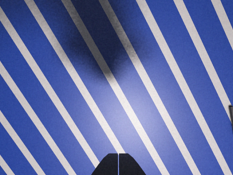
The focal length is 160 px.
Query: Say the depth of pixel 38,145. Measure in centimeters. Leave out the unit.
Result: 25.9
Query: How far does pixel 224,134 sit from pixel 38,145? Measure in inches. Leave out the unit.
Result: 11.5
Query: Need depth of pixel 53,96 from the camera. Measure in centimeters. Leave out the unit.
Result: 24.6
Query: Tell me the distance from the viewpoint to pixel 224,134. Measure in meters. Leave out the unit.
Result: 0.254
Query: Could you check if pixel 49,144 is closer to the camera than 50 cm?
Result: Yes
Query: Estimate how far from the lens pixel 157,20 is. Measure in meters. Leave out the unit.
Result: 0.227
